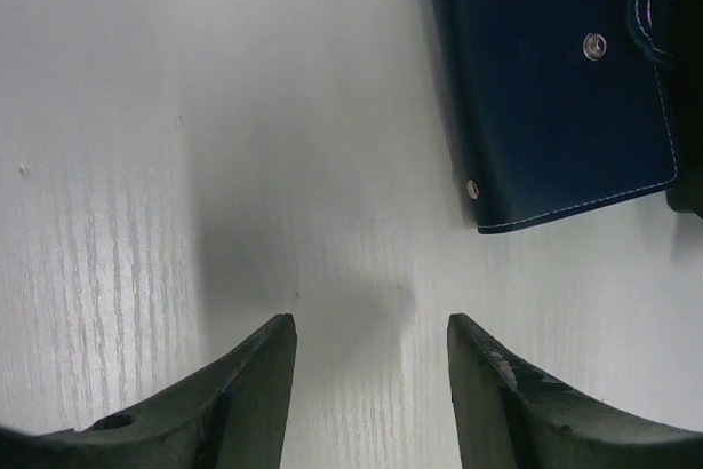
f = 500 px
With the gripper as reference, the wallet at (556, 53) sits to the right.
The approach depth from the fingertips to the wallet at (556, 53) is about 2.8 in.
